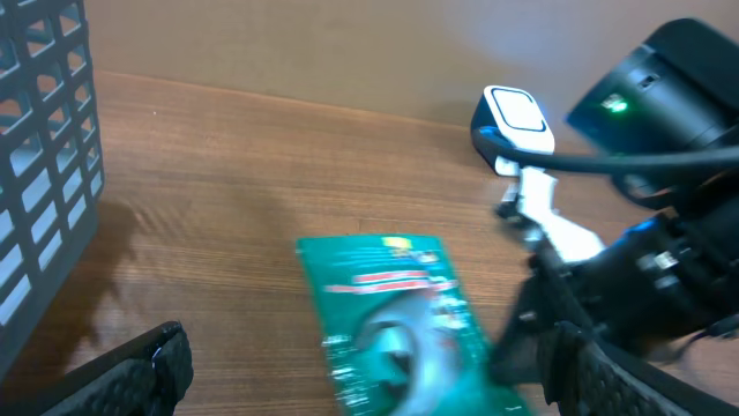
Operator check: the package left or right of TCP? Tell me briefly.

Right, that's it.

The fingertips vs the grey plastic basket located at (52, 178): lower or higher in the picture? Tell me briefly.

In the picture, the fingertips appear lower than the grey plastic basket located at (52, 178).

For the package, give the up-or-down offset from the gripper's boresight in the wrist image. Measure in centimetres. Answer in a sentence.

I'd say 12.8 cm down.

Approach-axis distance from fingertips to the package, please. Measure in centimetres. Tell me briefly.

12.2 cm from the fingertips.

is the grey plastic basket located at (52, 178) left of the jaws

yes

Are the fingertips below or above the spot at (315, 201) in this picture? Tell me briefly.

In the picture, the fingertips are below the spot at (315, 201).

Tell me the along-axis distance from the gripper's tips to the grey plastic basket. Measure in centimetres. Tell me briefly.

Approximately 14.3 cm.

